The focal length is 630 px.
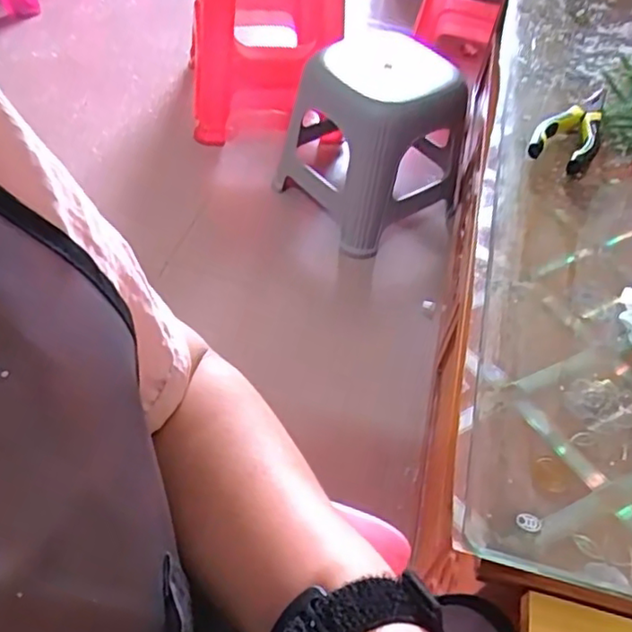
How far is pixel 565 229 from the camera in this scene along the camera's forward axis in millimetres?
523

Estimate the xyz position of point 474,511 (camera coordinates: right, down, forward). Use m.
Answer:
(0.091, 0.112, 0.360)

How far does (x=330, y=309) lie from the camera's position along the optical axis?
4.292ft

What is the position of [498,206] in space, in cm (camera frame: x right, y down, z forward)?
(15.3, -9.1, 53.0)

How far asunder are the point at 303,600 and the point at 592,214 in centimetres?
43.3

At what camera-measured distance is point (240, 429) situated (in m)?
0.313

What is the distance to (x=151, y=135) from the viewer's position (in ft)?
4.979

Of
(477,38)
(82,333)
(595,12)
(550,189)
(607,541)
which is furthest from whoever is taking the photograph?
(477,38)

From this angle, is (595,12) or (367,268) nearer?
(595,12)

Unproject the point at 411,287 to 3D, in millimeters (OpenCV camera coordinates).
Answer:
(180, -54, 1184)

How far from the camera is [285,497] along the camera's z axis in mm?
283

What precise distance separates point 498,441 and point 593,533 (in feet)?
0.234

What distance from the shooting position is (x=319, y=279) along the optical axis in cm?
131.7

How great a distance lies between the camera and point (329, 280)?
1301 millimetres

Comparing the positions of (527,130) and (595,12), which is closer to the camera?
(527,130)

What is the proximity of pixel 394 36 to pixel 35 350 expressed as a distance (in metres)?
1.106

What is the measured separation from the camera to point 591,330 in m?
0.452

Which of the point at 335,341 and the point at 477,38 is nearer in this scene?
the point at 335,341

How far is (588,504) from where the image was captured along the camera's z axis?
14.35 inches

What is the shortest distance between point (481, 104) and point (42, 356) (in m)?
1.395

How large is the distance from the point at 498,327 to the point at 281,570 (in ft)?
0.850

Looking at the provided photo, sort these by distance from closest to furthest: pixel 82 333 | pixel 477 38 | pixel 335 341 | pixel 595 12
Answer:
pixel 82 333 < pixel 595 12 < pixel 335 341 < pixel 477 38

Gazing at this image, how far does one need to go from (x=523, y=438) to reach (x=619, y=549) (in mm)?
78
